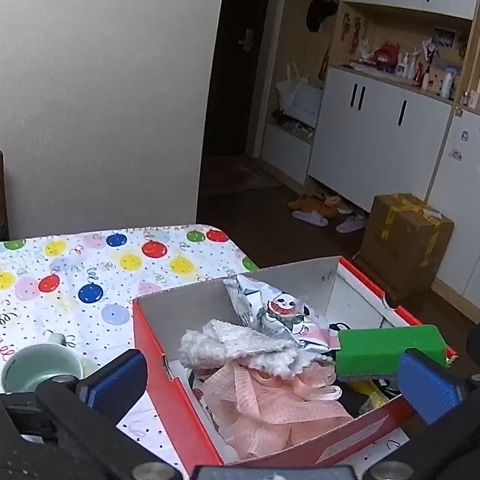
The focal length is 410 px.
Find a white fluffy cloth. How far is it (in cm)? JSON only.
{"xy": [221, 341], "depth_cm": 35.1}
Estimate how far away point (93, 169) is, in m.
1.214
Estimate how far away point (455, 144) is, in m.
1.758
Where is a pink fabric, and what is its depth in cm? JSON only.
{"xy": [264, 415], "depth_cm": 29.0}
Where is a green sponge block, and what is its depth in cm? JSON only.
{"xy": [369, 354], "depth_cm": 35.2}
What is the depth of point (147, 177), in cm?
133.8
